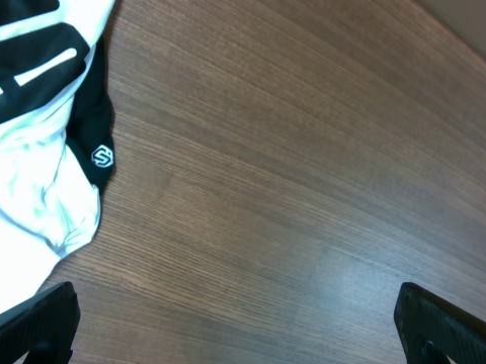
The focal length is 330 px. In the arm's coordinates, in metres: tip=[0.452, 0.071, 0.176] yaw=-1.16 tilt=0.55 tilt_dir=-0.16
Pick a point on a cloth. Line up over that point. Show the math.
Cloth: pixel (14, 158)
Where the gripper would land: (167, 221)
Offset right in the picture: about -0.103 m
Offset up in the picture: about 0.048 m
Picture right, in the arm's axes = (cos(yaw), sin(yaw)) = (cos(-1.16), sin(-1.16)) = (0.399, -0.917)
Picture up, in the arm's axes = (-sin(yaw), cos(yaw)) = (0.917, 0.399)
Move = offset right * picture right + offset up * picture up = -0.103 * (0.399, -0.917) + 0.048 * (0.917, 0.399) = (0.003, 0.114) m
Target = tip + move = (0.452, 0.071) + (0.003, 0.114) = (0.455, 0.185) m
Length of the move = sqrt(0.003^2 + 0.114^2) = 0.114 m
Lined up before the move (within 0.02 m)? 0.114 >= 0.02, so no
